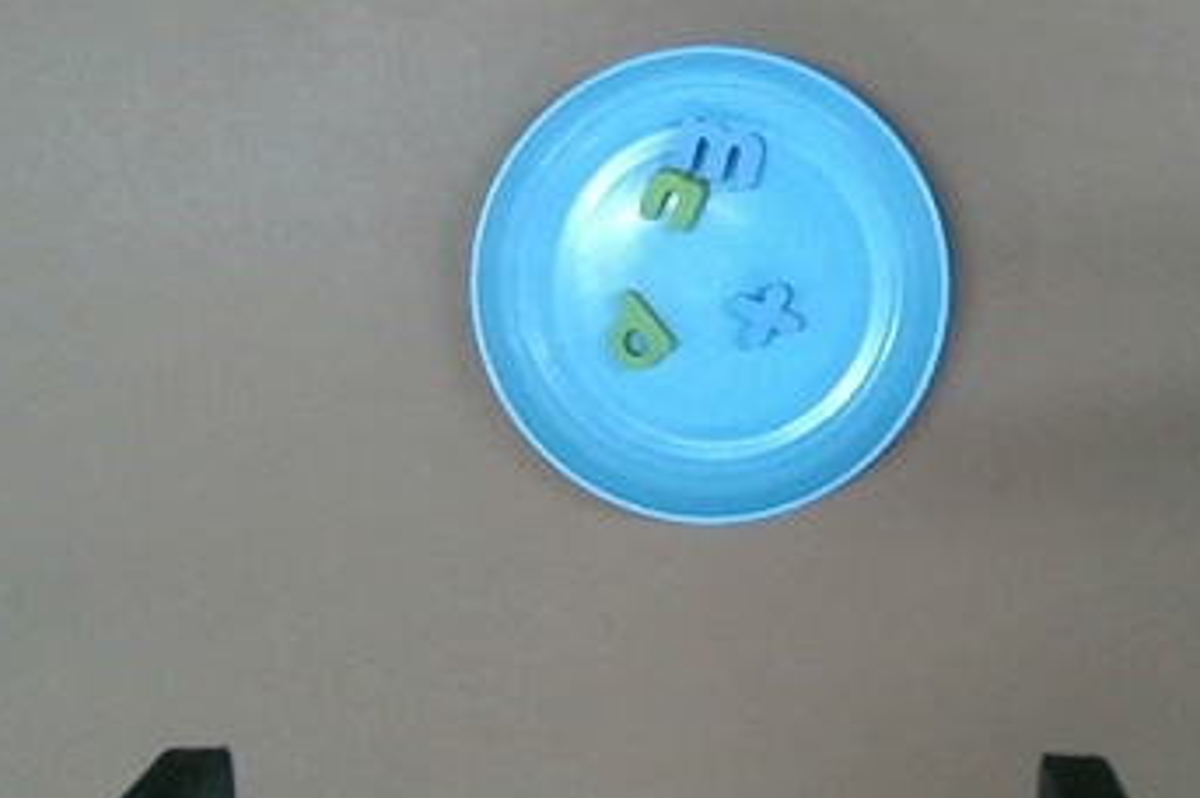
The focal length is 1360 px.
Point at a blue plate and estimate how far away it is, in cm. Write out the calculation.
Pixel: (554, 383)
Opposite edges: (470, 285), (949, 285)
Size in the image = 949 − 470 = 479 px
Physical size ≈ 20.1 cm
Depth = focal length × physical size ÷ size in the image = 1360 × 20.1 ÷ 479 = 57.1 cm
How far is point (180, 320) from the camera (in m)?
0.604
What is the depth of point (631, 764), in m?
0.618
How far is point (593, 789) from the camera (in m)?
0.621
